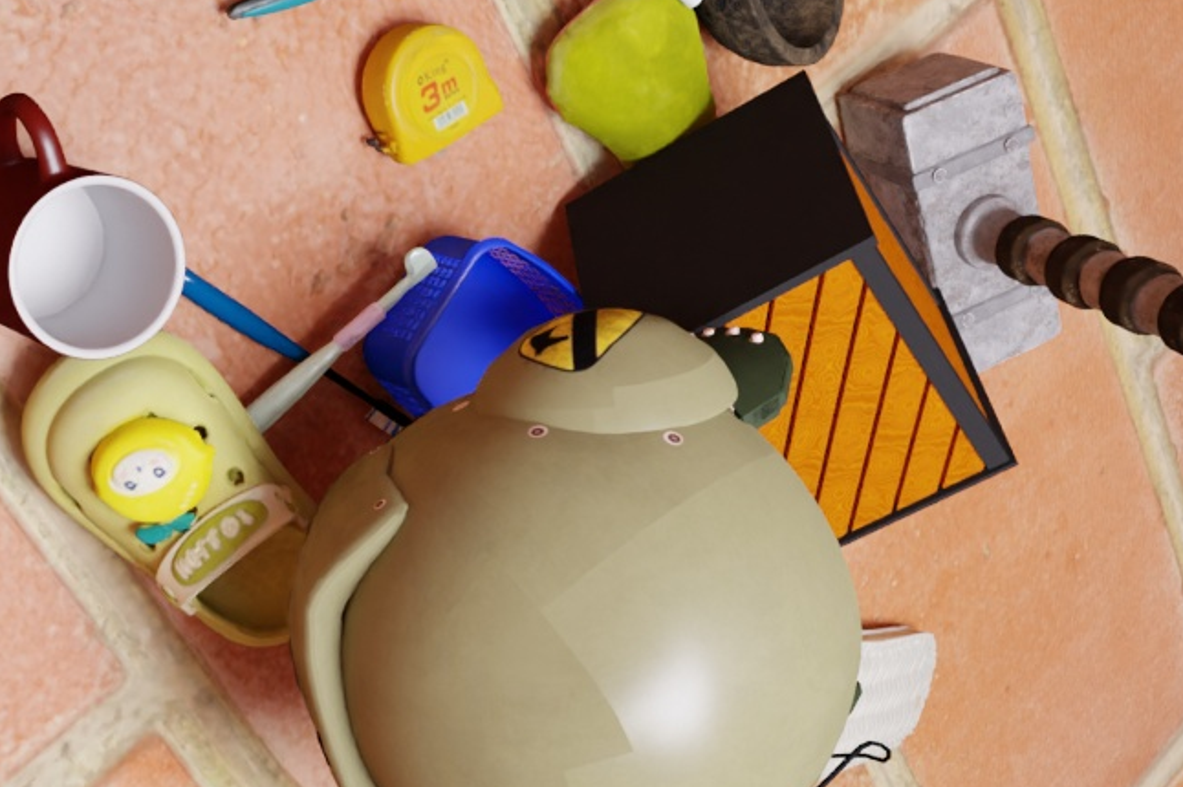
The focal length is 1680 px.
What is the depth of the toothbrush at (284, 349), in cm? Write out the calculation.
Opposite edges: (183, 281), (402, 426)
Real size across the view: about 12.4 cm
Apparent size = sqrt((402 - 183)^2 + (426 - 281)^2) = 263 px
Depth = focal length * real size / apparent size = 1680 * 12.4 / 263 = 79.2 cm
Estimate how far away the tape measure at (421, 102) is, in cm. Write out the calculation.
Opposite edges: (358, 93), (500, 93)
Real size across the view: about 6.8 cm
Apparent size = 500 - 358 = 142 px
Depth = focal length * real size / apparent size = 1680 * 6.8 / 142 = 80.5 cm
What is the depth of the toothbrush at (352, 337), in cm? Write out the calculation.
Opposite edges: (253, 423), (430, 254)
Real size across the view: about 11.5 cm
Apparent size = sqrt((430 - 253)^2 + (423 - 254)^2) = 245 px
Depth = focal length * real size / apparent size = 1680 * 11.5 / 245 = 78.9 cm
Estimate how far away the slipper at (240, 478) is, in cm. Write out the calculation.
Opposite edges: (23, 406), (288, 635)
Real size across the view: about 15.4 cm
Apparent size = sqrt((288 - 23)^2 + (635 - 406)^2) = 350 px
Depth = focal length * real size / apparent size = 1680 * 15.4 / 350 = 73.9 cm
